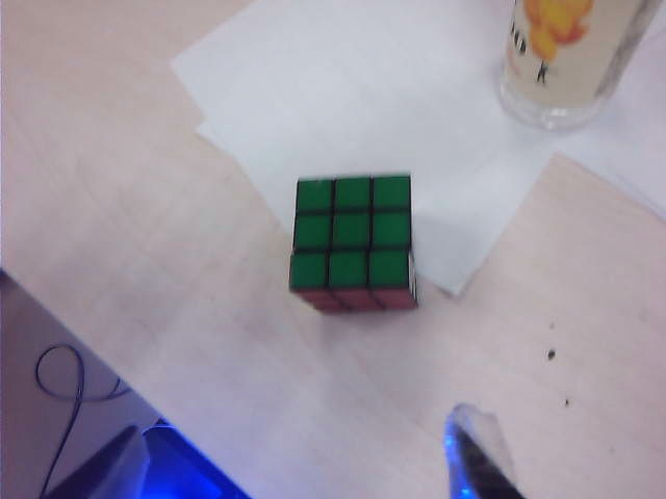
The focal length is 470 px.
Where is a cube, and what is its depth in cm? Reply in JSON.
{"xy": [352, 260], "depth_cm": 22.1}
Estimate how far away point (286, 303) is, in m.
0.282
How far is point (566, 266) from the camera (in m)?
0.259
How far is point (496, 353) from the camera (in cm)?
25.3
